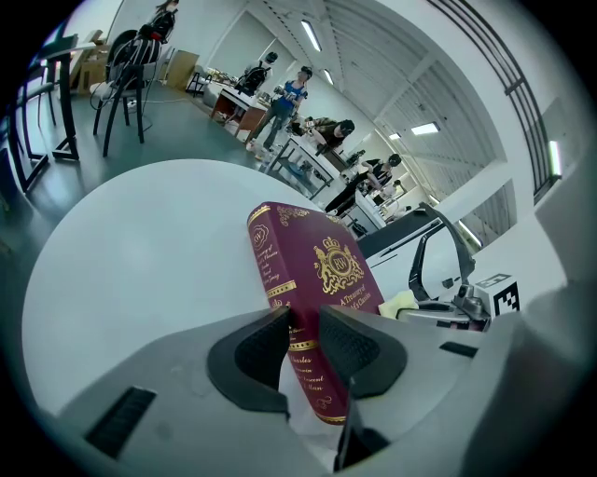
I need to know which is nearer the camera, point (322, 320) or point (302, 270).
point (322, 320)
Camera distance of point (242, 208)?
About 17.5 centimeters.
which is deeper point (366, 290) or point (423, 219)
I think point (423, 219).
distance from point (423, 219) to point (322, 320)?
About 128.0 centimeters, straight-line.
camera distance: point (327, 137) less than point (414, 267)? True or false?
False.
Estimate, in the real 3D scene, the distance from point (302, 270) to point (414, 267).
approx 105.6 centimeters
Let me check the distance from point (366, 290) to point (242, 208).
About 18.2 centimeters, straight-line.
